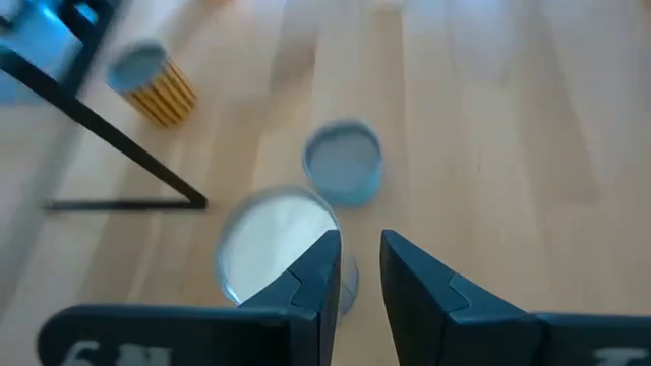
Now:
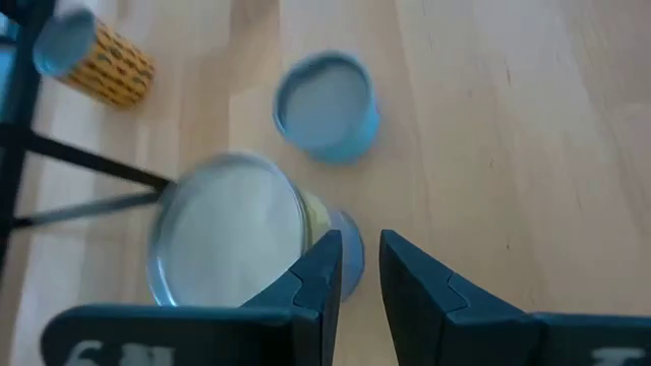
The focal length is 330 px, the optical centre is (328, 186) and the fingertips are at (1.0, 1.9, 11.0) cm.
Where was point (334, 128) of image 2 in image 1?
[349, 179]
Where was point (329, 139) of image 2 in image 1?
[344, 187]
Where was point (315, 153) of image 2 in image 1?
[332, 195]
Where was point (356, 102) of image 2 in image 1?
[368, 162]
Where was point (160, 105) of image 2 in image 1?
[197, 130]
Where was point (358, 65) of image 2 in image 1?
[374, 135]
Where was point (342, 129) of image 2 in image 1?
[355, 181]
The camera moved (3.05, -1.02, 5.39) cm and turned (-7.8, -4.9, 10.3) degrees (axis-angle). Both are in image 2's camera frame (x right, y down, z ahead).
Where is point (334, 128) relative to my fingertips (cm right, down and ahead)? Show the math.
In image 1: (349, 179)
Lens distortion: small
Without the rotation = (349, 179) rotated by (7.8, 4.9, -10.3) degrees = (372, 127)
Disparity in x = 372 - 334 = 38 px
Pixels from centre = 372 - 328 = 44 px
Depth = (focal length × move right - pixels from centre × move ahead) / disparity = (330 × 3.05 - 44 × 5.39) / 38 = (1006.5 - 237.16) / 38 = 769.34 / 38 = 20.2 cm
Right of the camera = (x - centre x) × depth / focal length = (334 - 328) × 20.2 / 330 = 0.4 cm
Down from the camera = (y - centre y) × depth / focal length = (128 - 186) × 20.2 / 330 = -3.6 cm
From the fingertips = (right, down, depth) - fingertips = (0.4, -3.6, 20.2) - (1.0, 1.9, 11.0) = (-0.6, -5.5, 9.2) cm
Between the fingers? no
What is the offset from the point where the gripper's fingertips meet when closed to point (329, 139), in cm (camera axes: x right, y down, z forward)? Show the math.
In image 1: (344, 187)
Lens distortion: small
Without the rotation = (344, 187) rotated by (7.8, 4.9, -10.3) degrees = (368, 136)
Disparity in x = 368 - 329 = 39 px
Pixels from centre = 368 - 328 = 40 px
Depth = (focal length × move right - pixels from centre × move ahead) / disparity = (330 × 3.05 - 40 × 5.39) / 39 = (1006.5 - 215.6) / 39 = 790.9 / 39 = 20.3 cm
Right of the camera = (x - centre x) × depth / focal length = (329 - 328) × 20.3 / 330 = 0.1 cm
Down from the camera = (y - centre y) × depth / focal length = (139 - 186) × 20.3 / 330 = -2.9 cm
From the fingertips = (right, down, depth) - fingertips = (0.1, -2.9, 20.3) - (1.0, 1.9, 11.0) = (-0.9, -4.8, 9.3) cm
Between the fingers? no
